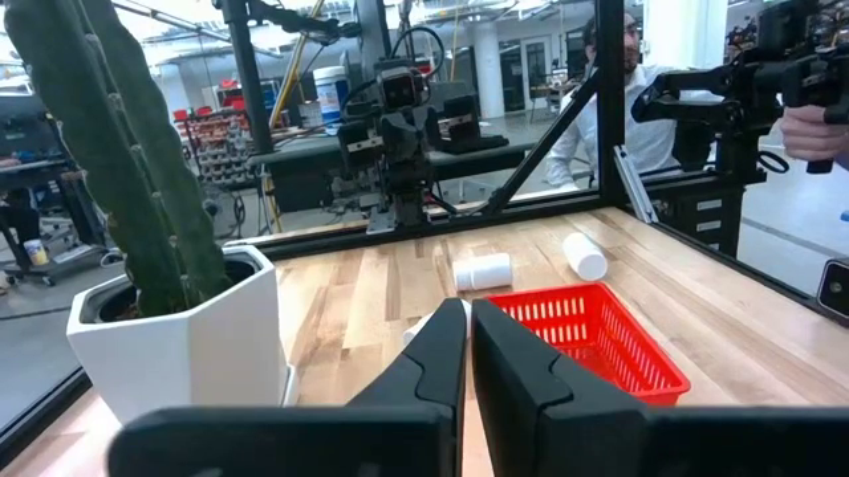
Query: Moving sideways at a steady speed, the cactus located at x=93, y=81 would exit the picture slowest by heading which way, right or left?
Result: right
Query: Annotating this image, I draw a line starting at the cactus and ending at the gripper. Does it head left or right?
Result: right
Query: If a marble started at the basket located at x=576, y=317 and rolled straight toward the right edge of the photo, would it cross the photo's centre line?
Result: no
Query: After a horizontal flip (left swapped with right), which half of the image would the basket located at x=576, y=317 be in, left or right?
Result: left
